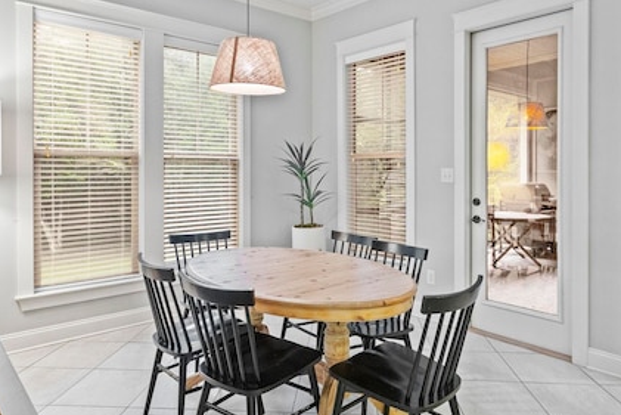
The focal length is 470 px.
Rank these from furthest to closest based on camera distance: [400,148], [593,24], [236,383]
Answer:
[400,148], [593,24], [236,383]

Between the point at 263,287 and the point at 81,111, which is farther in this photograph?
the point at 81,111

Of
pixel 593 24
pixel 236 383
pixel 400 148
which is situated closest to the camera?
pixel 236 383

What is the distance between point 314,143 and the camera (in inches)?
189

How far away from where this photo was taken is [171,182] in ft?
12.9

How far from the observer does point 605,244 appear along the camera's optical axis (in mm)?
2841

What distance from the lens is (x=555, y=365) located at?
300cm

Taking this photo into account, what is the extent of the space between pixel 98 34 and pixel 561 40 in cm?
328

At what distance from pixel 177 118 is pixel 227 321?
1875 millimetres

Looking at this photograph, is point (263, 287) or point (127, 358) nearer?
point (263, 287)

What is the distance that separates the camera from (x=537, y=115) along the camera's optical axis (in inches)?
128

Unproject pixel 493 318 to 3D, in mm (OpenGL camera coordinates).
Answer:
(1375, -824, -3534)

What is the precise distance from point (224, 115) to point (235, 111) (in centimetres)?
12

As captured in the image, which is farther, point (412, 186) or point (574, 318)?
point (412, 186)

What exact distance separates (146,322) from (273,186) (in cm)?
166

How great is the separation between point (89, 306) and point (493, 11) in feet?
12.1

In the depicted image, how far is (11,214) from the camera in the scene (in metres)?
3.19

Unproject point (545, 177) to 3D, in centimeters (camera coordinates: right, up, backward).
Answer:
(164, 21, -323)

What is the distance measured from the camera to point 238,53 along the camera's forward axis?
2.59 m

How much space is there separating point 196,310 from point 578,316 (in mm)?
2417

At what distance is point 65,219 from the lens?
344 centimetres

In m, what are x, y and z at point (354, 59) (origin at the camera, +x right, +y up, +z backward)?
(0.43, 1.42, -4.42)

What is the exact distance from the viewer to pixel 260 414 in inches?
95.8
